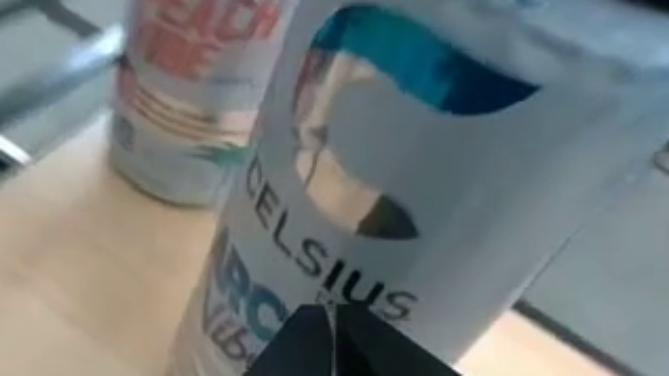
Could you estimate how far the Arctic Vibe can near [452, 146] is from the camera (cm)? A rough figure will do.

About 9 cm.

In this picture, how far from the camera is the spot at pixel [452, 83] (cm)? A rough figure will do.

About 9 cm.

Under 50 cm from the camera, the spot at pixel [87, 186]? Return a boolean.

True

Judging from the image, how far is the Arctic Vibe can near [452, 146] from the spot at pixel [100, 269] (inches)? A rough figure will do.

About 6 in.

